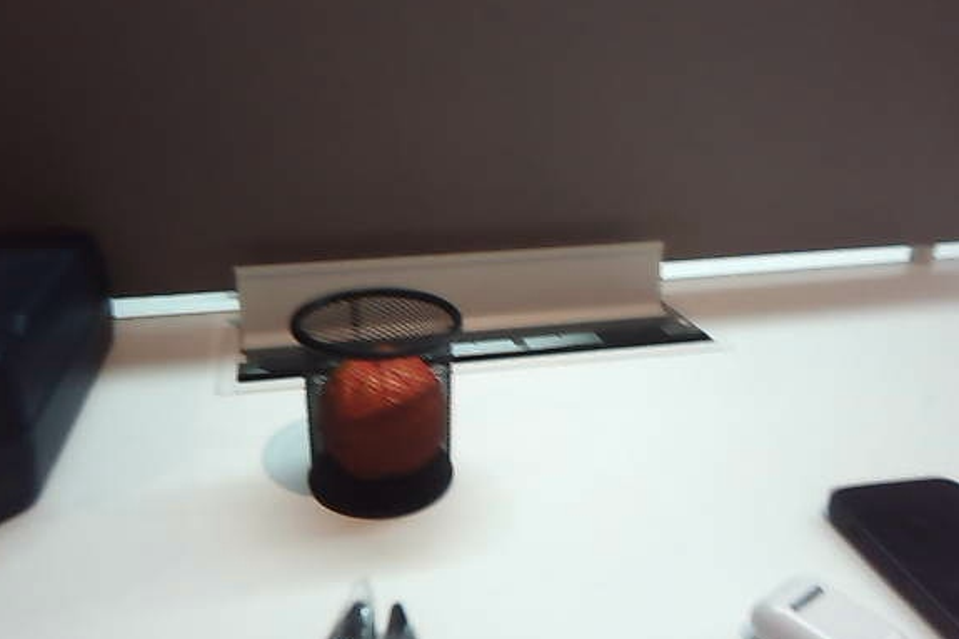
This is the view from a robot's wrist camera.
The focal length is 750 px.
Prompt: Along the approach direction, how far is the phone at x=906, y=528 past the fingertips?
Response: Around 8.6 in forward.

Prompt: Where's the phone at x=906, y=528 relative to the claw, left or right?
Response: Right, judging by the image.

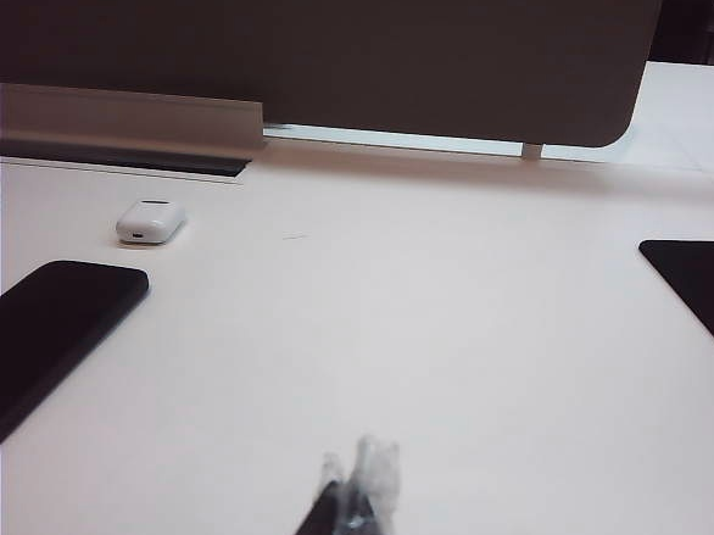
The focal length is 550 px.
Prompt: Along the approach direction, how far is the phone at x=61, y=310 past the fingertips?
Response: Around 8.8 in forward.

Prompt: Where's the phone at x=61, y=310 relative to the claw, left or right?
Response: Left, judging by the image.

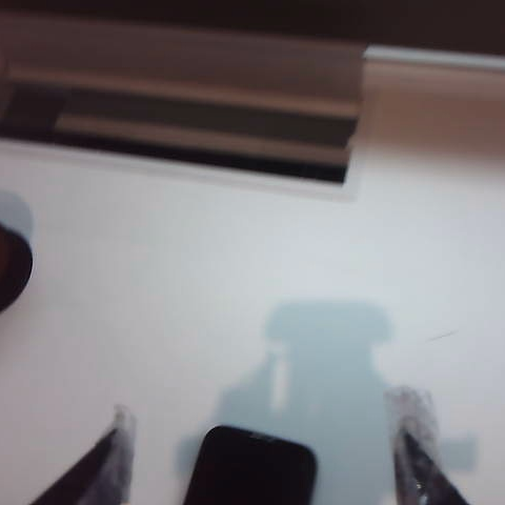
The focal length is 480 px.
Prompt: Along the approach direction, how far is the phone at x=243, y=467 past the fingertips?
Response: Around 5.3 in forward.

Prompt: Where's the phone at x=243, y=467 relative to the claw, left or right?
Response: Left, judging by the image.

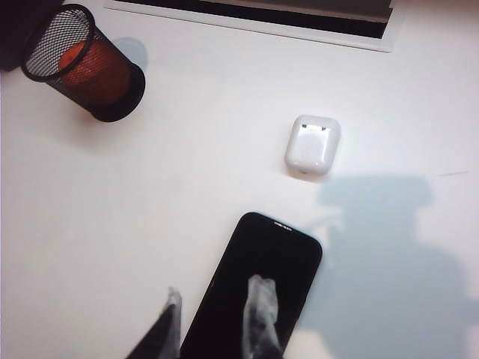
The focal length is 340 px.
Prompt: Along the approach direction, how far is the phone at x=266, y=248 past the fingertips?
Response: Around 6.4 in forward.

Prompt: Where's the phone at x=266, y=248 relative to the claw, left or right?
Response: Right, judging by the image.

